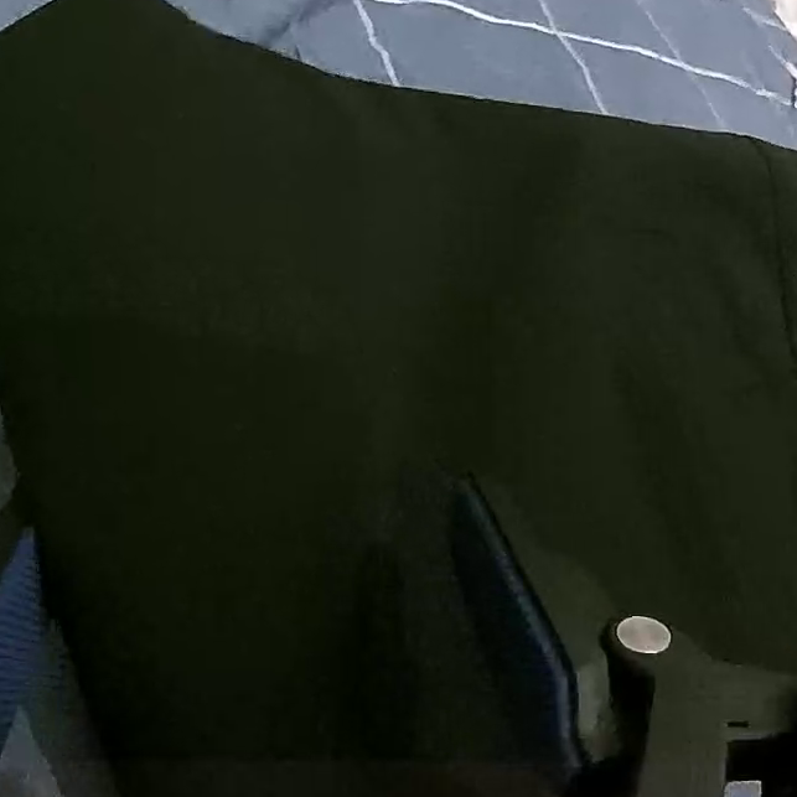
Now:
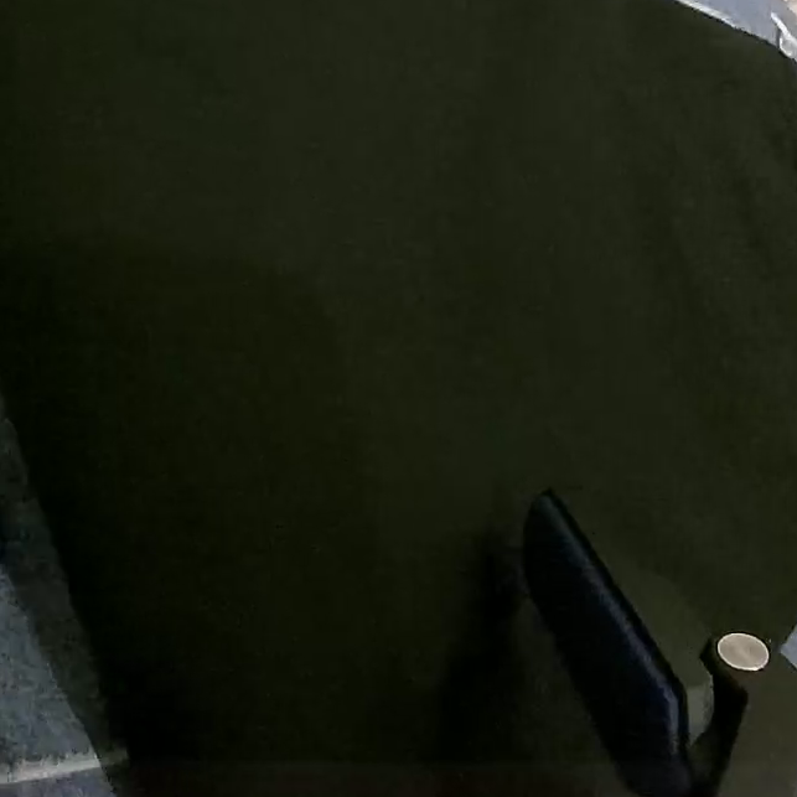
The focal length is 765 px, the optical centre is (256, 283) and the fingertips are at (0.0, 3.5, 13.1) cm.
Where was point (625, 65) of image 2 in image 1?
[595, 190]
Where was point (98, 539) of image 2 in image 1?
[126, 673]
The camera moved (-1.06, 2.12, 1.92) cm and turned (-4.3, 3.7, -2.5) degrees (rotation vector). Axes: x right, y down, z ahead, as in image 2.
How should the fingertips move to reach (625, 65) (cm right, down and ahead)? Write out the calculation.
Same point in image 1: (595, 190)
Lens distortion: too large to triangulate
Estimated depth: about 21.2 cm
Right of the camera: about 11.5 cm
Down from the camera: about -6.8 cm
From the fingertips = (right, down, depth) - fingertips = (11.5, -6.8, 21.2) - (0.0, 3.5, 13.1) = (11.5, -10.3, 8.1) cm
Between the fingers? no
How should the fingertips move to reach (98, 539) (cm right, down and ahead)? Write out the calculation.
Same point in image 1: (126, 673)
Lens distortion: too large to triangulate
Estimated depth: about 11.2 cm
Right of the camera: about -2.5 cm
Down from the camera: about 4.0 cm
From the fingertips = (right, down, depth) - fingertips = (-2.5, 4.0, 11.2) - (0.0, 3.5, 13.1) = (-2.5, 0.5, -1.9) cm
Between the fingers? maybe
